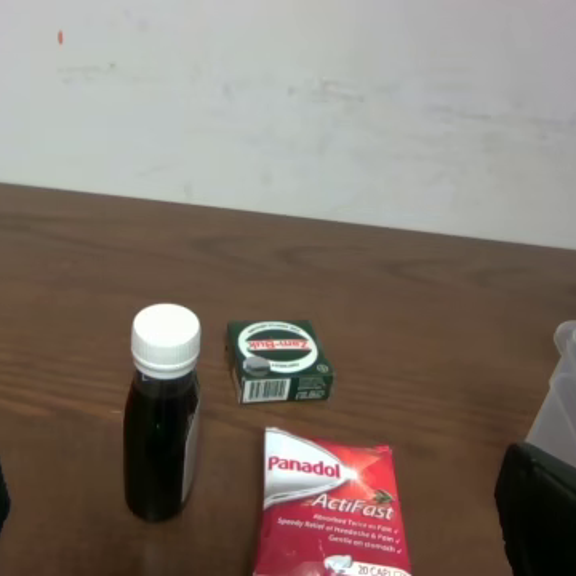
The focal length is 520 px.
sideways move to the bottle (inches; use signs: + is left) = +1.3
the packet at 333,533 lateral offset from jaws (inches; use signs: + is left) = -1.7
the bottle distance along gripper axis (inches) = 4.4
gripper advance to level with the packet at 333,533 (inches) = 3.6
